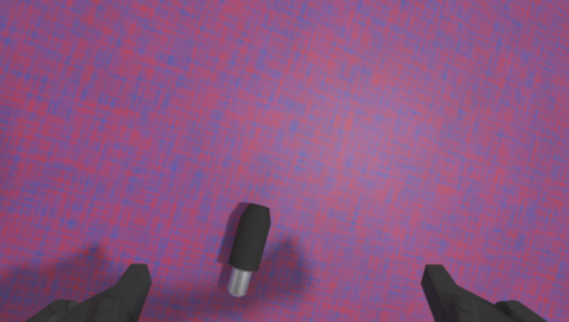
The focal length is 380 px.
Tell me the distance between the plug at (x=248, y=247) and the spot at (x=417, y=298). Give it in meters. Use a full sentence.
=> Measured in 3D, the distance from the plug at (x=248, y=247) to the spot at (x=417, y=298) is 0.109 m.
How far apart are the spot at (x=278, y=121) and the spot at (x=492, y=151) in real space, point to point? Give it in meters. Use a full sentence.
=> The distance from the spot at (x=278, y=121) to the spot at (x=492, y=151) is 0.134 m.
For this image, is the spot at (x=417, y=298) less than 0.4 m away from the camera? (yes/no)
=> yes
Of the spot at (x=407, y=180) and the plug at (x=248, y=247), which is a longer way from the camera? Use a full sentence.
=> Between the plug at (x=248, y=247) and the spot at (x=407, y=180), the one that lies farther from the camera is the spot at (x=407, y=180).
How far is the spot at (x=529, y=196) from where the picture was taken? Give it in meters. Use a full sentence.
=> Along the camera's viewing axis, the spot at (x=529, y=196) is 0.236 m out.
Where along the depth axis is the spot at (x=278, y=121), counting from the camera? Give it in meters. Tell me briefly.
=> The spot at (x=278, y=121) sits 0.194 m from the camera.
